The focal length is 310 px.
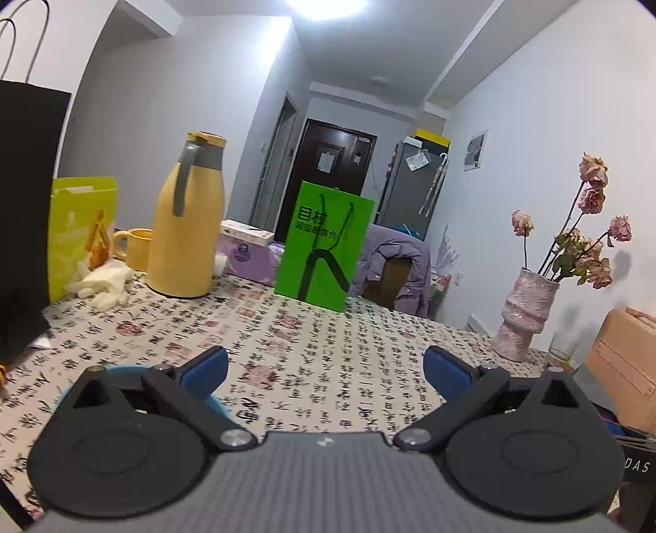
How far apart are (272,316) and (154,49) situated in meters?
3.813

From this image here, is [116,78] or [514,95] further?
[116,78]

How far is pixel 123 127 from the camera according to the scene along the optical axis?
2685 millimetres

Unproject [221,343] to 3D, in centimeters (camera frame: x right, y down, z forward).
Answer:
(-16.6, 11.1, 45.5)

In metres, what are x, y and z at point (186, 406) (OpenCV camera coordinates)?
(-0.037, 0.035, 0.070)

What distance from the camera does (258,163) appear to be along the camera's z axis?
3.384 metres

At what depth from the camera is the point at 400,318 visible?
83.0cm

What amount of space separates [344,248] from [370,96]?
183.27 inches

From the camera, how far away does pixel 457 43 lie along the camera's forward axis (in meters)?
2.056

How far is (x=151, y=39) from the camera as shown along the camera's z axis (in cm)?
242.2

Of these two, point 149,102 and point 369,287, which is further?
point 149,102

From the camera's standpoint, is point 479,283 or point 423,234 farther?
point 423,234

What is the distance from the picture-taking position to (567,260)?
615 mm

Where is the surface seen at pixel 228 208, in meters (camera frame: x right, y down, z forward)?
(-0.981, -0.647, 2.903)

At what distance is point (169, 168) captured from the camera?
278.7 cm

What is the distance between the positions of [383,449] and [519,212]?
869mm

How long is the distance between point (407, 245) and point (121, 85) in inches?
147.42

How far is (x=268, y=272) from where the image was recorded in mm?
767

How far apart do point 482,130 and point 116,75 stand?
4155 millimetres

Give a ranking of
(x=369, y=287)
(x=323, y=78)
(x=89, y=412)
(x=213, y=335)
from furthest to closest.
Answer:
(x=323, y=78) → (x=369, y=287) → (x=213, y=335) → (x=89, y=412)

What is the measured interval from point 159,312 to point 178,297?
81mm

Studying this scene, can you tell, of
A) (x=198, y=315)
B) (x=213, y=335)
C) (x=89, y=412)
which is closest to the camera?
(x=89, y=412)

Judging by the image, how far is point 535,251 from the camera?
1.236m
